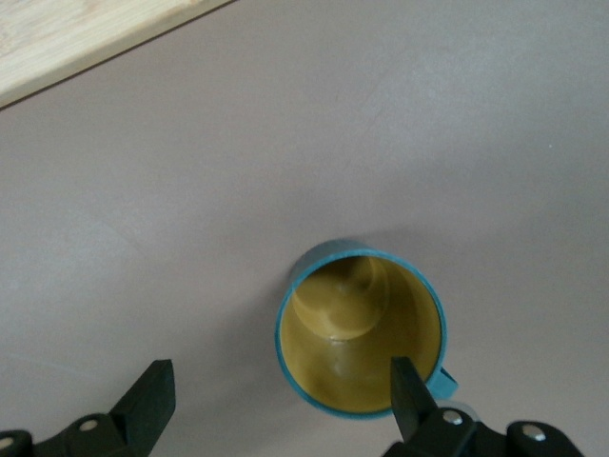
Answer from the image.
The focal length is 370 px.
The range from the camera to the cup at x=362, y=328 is 263 mm.
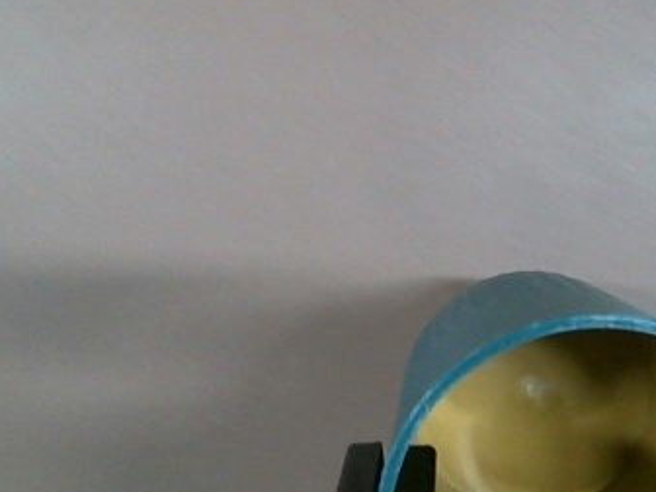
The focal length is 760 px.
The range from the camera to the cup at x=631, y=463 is 208 mm.
